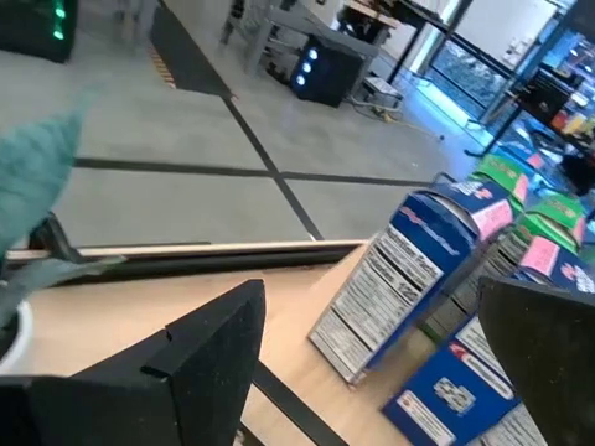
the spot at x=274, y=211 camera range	172.7 cm
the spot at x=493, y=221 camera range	19.4 cm
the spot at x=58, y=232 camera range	36.8 cm
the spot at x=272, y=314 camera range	42.3 cm
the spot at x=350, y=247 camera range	53.7 cm
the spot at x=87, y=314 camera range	35.5 cm
